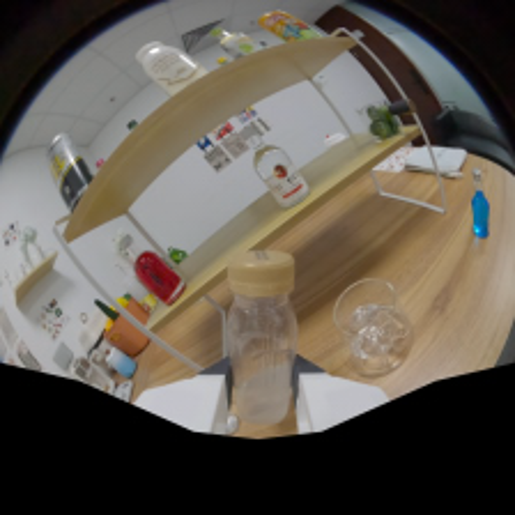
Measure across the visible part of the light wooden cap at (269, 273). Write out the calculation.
Real size: about 2.9 cm
Edges: (228, 273), (293, 273)
Size in the image = 293 - 228 = 65 px
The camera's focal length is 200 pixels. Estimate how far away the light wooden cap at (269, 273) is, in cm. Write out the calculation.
Distance from the camera = focal length * real size / size in the image = 200 * 2.9 / 65 = 8.9 cm
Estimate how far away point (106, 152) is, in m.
1.51
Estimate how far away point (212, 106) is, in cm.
19.7
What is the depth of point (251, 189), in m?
1.94
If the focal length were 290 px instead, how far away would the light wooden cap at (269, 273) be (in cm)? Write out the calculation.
Distance from the camera = focal length * real size / size in the image = 290 * 2.9 / 65 = 12.9 cm
